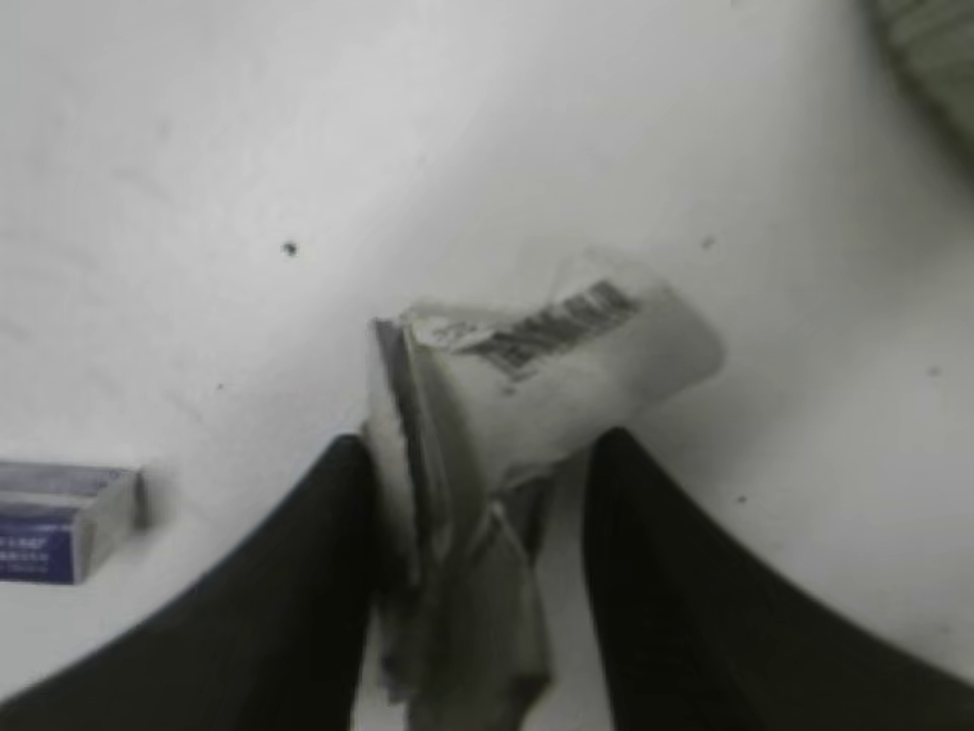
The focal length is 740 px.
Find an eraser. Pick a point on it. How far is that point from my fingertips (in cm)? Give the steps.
Where the fingertips would meet: pixel (482, 494), depth: about 12.1 cm
Eraser: pixel (66, 513), depth: about 10.7 cm
Ahead = object depth - fingertip depth = 10.7 - 12.1 = -1.4 cm
Right of the fingertips: about -5.9 cm
Down from the fingertips: about 0.0 cm
Straight-line distance = sqrt(ahead^2 + right^2 + down^2) = sqrt((-1.4)^2 + (-5.9)^2 + 0.0^2) = 6.1 cm
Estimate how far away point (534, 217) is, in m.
0.110
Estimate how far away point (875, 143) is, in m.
0.108
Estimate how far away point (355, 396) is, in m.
0.115
